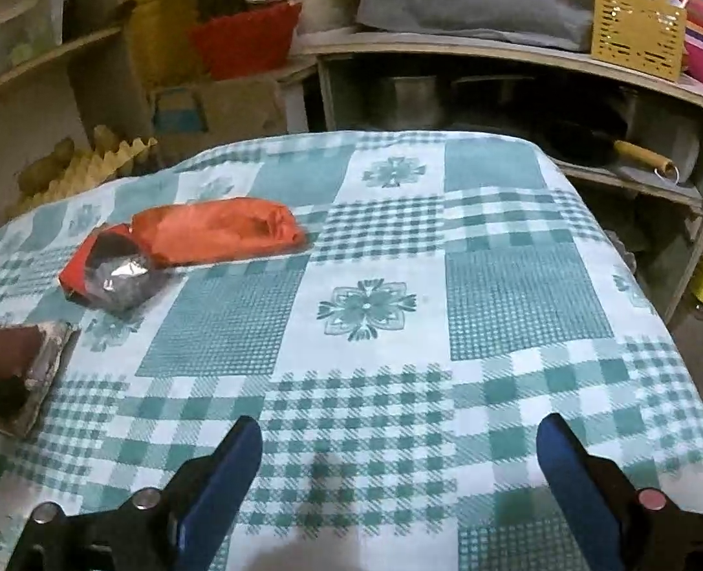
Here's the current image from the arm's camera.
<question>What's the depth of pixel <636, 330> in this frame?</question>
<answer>roughly 6.2 inches</answer>
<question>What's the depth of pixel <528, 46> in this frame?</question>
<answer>roughly 21.1 inches</answer>
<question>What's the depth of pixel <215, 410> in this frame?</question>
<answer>roughly 6.5 inches</answer>
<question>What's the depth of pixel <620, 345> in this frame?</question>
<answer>roughly 6.0 inches</answer>
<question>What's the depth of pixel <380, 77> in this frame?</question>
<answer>roughly 28.3 inches</answer>
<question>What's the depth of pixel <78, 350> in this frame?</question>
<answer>roughly 8.1 inches</answer>
